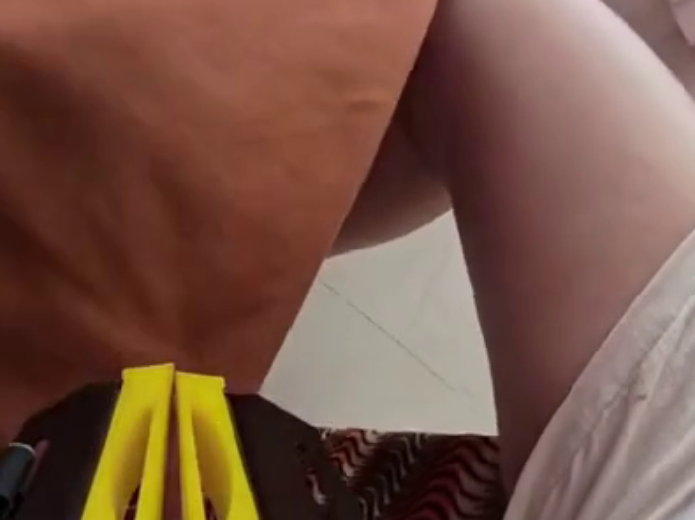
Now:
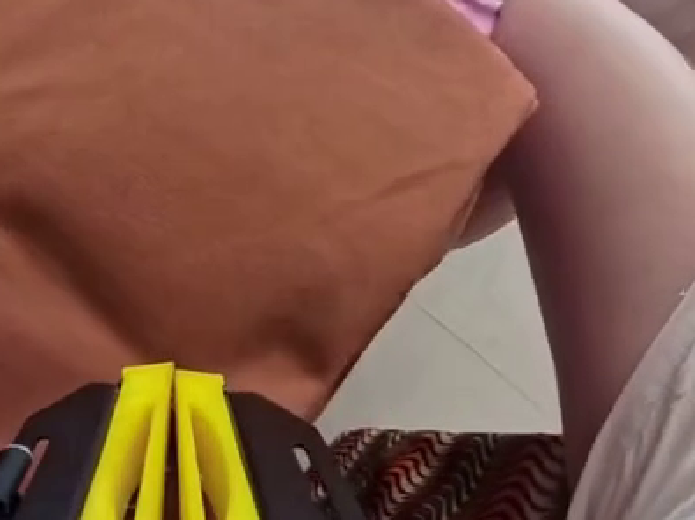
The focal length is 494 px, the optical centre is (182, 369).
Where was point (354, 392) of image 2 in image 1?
[280, 381]
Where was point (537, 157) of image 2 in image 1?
[478, 134]
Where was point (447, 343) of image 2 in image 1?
[379, 340]
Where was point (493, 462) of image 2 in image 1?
[419, 464]
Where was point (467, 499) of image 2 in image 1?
[389, 503]
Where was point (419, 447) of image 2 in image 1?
[343, 445]
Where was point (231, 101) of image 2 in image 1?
[115, 34]
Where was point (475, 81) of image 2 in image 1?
[410, 37]
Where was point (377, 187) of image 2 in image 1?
[281, 136]
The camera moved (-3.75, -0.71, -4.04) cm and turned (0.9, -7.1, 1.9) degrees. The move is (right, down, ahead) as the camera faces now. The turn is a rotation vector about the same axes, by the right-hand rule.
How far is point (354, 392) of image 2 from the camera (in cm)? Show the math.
Same point in image 1: (280, 381)
Lens distortion: small
Corrected for the turn = (280, 381) rotated by (-0.9, 7.1, -1.9) degrees = (346, 385)
Parallax in x = 346 - 354 = -8 px, too small to triangulate
Depth: about 103.2 cm
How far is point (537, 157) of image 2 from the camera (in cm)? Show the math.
Same point in image 1: (478, 134)
Lens distortion: too large to triangulate
Depth: about 33.8 cm
